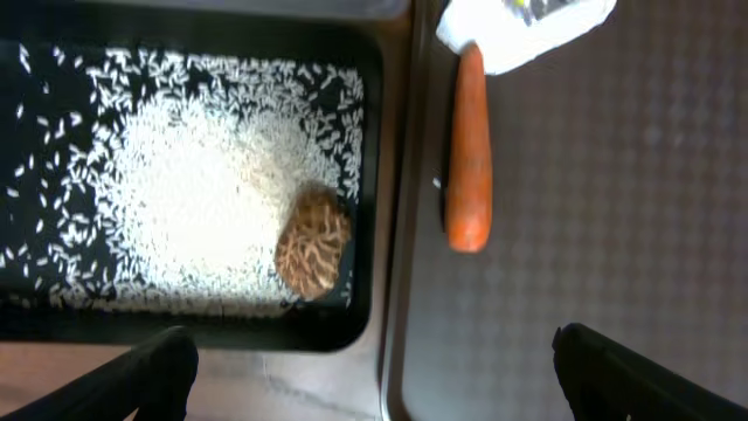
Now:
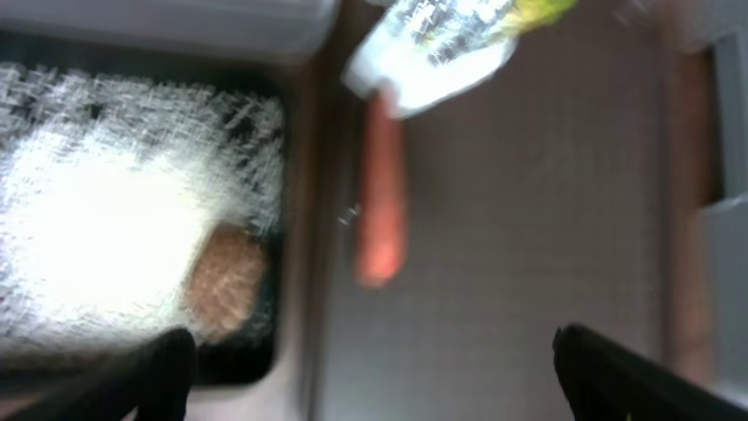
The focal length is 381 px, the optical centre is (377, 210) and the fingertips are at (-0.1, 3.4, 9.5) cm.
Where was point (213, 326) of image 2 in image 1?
[300, 294]
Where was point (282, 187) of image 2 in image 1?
[361, 160]
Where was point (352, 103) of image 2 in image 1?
[439, 67]
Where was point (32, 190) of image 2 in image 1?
[140, 162]
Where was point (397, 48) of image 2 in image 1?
[487, 6]
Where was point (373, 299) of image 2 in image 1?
[459, 272]
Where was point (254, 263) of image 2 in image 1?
[338, 233]
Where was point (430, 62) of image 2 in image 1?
[523, 20]
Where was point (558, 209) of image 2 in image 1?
[668, 181]
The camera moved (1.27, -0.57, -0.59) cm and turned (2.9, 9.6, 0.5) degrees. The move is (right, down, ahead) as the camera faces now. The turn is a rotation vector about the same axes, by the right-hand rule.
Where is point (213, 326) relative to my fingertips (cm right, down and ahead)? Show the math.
Same point in image 1: (300, 294)
Lens distortion: small, but there's too little parallax to triangulate reliably
Depth by eye: about 22.4 cm
Right of the camera = (x - centre x) * depth / focal length = (213 - 377) * 22.4 / 381 = -9.6 cm
Down from the camera = (y - centre y) * depth / focal length = (326 - 210) * 22.4 / 381 = 6.8 cm
Offset = (right, down, depth) - fingertips = (-9.6, 6.8, 22.4) - (-0.1, 3.4, 9.5) = (-9.5, 3.4, 12.9) cm
Would closing now pinch that exact spot? no
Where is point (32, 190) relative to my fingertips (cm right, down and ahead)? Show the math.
Same point in image 1: (140, 162)
Lens distortion: small, but there's too little parallax to triangulate reliably
Depth by eye: about 22.1 cm
Right of the camera: about -20.3 cm
Down from the camera: about -1.2 cm
Offset = (right, down, depth) - fingertips = (-20.3, -1.2, 22.1) - (-0.1, 3.4, 9.5) = (-20.2, -4.6, 12.6) cm
Would closing now pinch that exact spot? no
